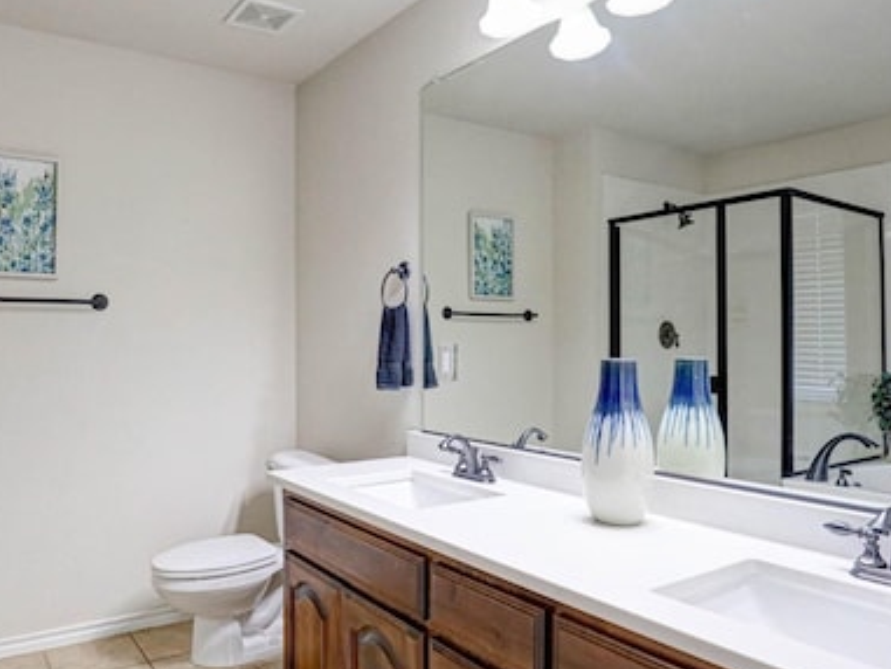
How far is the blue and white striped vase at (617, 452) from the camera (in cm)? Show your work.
Opposite edges: (619, 357), (617, 527)
True size ~ 36.0 cm
Size in pixels = sqrt((619 - 617)**2 + (527 - 357)**2) = 170 px
Focal length ~ 730 px
Depth = focal length * true size / size in pixels = 730 * 36.0 / 170 = 154.6 cm
